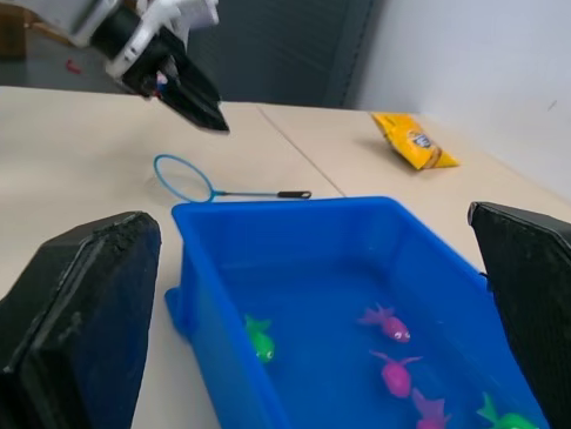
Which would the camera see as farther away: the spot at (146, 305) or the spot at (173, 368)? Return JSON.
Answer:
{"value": "spot at (173, 368)"}
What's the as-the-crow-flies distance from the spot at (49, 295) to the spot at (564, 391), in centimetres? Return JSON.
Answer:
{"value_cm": 7.6}
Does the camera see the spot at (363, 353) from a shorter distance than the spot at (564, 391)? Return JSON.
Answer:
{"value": false}
